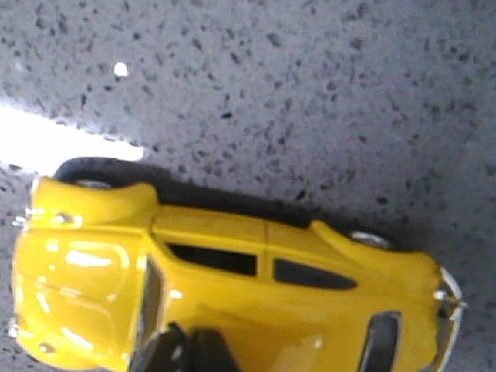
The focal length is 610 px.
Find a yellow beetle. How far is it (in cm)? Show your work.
Location: (338, 324)
Edge pixels: (16, 251), (445, 360)
Span in the image = √((445 - 16)² + (360 - 251)²) = 443 px
Physical span ≈ 10.4 cm
Distance = focal length · physical span / span in the image = 610 · 10.4 / 443 = 14.3 cm
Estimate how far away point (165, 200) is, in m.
0.157
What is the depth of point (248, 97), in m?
0.149
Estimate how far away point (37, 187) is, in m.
0.141
